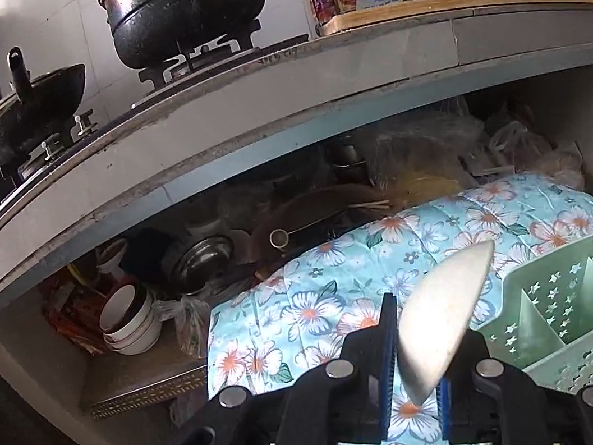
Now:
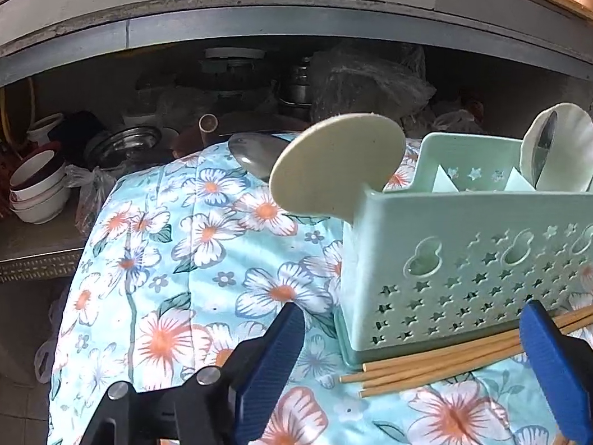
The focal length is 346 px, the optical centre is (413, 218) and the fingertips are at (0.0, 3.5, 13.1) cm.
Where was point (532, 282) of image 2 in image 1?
out of view
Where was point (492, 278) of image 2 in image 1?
[586, 372]
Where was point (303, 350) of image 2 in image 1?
out of view
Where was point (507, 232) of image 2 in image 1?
out of view
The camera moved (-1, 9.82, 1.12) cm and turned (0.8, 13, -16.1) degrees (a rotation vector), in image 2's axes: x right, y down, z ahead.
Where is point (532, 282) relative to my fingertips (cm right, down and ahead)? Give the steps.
Same point in image 1: out of view, so can't triangulate
Depth ~ 23.2 cm
Right of the camera ~ 8.4 cm
Down from the camera ~ 4.5 cm
Offset = (right, down, depth) - fingertips = (8.4, 4.5, 23.2) - (0.0, 3.5, 13.1) = (8.4, 1.0, 10.1) cm
If I closed now, would that point be between the fingertips? no
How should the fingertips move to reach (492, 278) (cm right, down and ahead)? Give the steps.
Same point in image 1: (586, 372)
Lens distortion: too large to triangulate
Depth ~ 20.9 cm
Right of the camera ~ 5.0 cm
Down from the camera ~ 3.7 cm
Offset = (right, down, depth) - fingertips = (5.0, 3.7, 20.9) - (0.0, 3.5, 13.1) = (5.0, 0.2, 7.8) cm
If I closed now, would that point be between the fingertips? no
